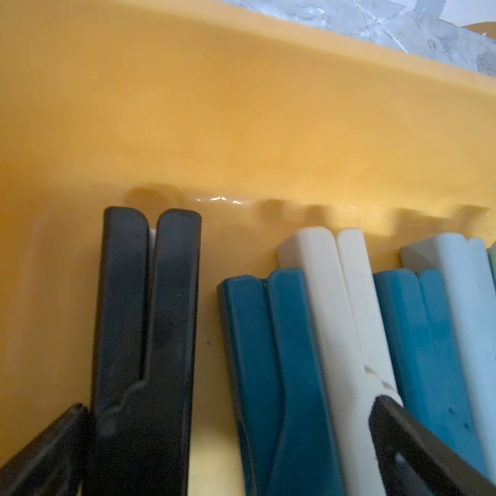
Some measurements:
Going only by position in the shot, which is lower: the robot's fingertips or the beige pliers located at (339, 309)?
the robot's fingertips

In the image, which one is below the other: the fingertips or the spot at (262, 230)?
the fingertips

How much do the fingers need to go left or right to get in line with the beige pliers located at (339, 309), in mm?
right: 44 mm

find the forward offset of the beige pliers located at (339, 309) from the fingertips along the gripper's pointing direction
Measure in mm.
24 mm

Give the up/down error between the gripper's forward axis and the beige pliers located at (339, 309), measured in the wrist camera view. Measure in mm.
up: 24 mm

